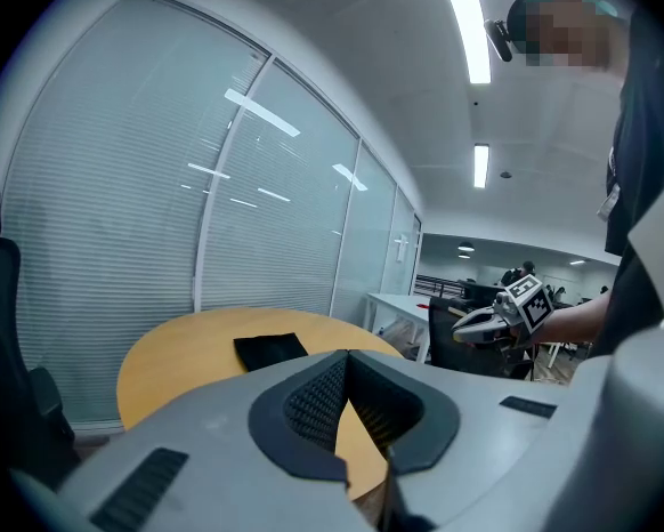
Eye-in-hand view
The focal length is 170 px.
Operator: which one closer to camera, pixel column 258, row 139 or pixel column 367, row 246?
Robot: pixel column 258, row 139
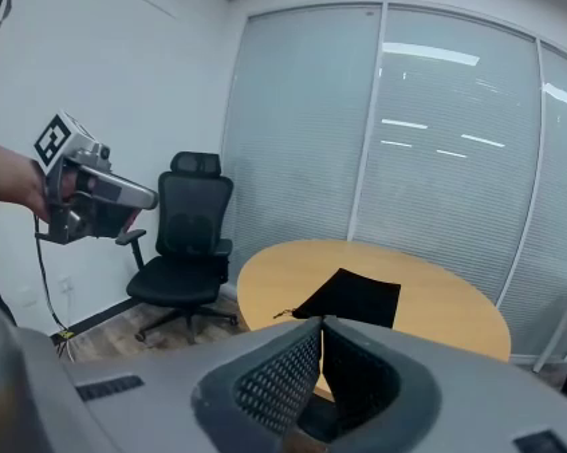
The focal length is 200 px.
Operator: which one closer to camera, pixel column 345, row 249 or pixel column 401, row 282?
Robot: pixel column 401, row 282
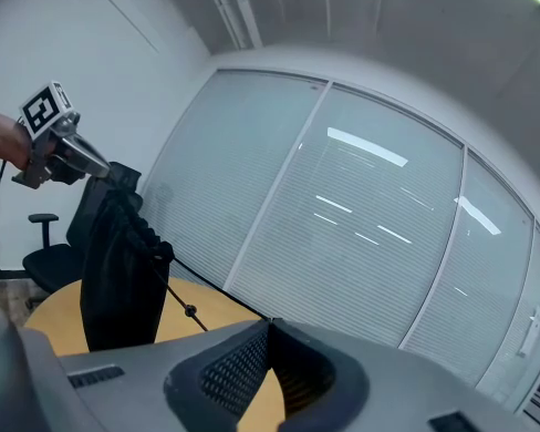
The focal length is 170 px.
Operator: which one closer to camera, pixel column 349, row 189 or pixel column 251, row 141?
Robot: pixel column 349, row 189
